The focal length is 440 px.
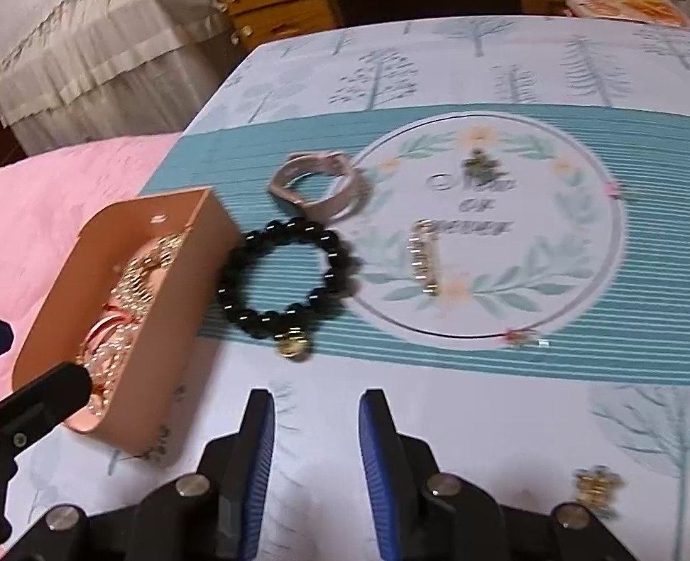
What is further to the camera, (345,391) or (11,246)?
(11,246)

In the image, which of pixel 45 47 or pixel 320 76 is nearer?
pixel 320 76

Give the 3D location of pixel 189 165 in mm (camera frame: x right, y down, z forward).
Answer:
(-153, -114, 400)

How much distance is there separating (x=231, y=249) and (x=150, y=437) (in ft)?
0.444

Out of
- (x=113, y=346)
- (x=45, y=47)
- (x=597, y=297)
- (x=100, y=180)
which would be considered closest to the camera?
(x=597, y=297)

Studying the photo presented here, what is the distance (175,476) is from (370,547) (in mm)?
116

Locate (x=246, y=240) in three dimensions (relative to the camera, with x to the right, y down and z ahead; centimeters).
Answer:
(-6.7, -2.8, 29.2)

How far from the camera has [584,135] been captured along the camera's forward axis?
27.4cm

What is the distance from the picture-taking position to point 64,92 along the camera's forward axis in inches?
54.25

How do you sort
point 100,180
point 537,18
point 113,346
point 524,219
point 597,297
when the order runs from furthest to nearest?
point 100,180 → point 537,18 → point 113,346 → point 524,219 → point 597,297

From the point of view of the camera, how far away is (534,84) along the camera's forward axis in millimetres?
323

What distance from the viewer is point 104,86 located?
4.268 ft

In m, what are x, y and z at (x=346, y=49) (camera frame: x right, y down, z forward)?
(0.005, -0.268, 0.454)

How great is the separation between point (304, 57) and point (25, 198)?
833 mm

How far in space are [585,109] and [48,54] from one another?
183.1 centimetres

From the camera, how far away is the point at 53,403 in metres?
0.122

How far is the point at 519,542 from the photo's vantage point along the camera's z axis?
2.61 inches

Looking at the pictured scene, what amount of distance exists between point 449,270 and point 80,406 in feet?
0.648

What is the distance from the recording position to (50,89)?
139.7 cm

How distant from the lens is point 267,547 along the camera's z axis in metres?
0.178

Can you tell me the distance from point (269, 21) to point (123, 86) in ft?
2.034

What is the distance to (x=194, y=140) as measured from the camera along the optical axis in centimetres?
42.8

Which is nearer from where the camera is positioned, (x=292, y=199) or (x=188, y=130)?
(x=292, y=199)
